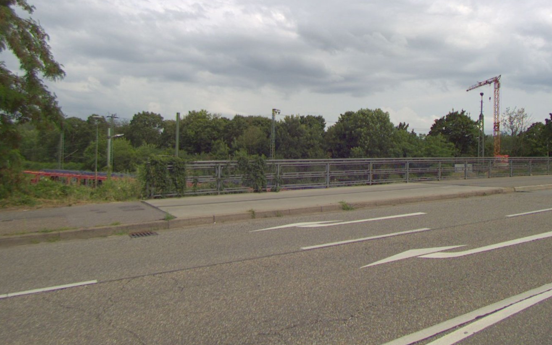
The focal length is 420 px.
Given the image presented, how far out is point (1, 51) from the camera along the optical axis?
1113 cm

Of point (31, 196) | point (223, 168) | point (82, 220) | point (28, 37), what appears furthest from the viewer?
point (223, 168)

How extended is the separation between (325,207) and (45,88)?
8203 mm

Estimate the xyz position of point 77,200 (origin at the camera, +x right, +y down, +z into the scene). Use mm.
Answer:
(-5234, 702, 11307)

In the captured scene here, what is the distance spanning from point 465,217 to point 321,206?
3.49 meters

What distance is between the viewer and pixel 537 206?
11098 millimetres

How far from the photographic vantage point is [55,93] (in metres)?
11.7

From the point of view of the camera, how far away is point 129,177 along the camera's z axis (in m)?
14.6

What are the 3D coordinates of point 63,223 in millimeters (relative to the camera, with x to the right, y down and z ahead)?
(-4145, 947, 8405)

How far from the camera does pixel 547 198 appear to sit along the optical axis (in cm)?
1284

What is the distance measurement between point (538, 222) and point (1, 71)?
13493 millimetres

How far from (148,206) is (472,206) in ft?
28.1

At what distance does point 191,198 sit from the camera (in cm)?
1206

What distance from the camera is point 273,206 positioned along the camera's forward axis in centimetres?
1046

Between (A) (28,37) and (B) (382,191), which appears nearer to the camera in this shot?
(A) (28,37)

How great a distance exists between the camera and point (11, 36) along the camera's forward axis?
32.1ft

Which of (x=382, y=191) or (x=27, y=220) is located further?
(x=382, y=191)

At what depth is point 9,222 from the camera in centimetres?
862

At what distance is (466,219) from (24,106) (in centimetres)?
1122

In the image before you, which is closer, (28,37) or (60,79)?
(28,37)

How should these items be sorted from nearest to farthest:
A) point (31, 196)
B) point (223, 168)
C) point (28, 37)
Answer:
point (28, 37) < point (31, 196) < point (223, 168)

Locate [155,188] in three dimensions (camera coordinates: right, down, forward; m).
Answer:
(-3.41, 0.43, 12.03)

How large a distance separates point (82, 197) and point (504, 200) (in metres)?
12.2
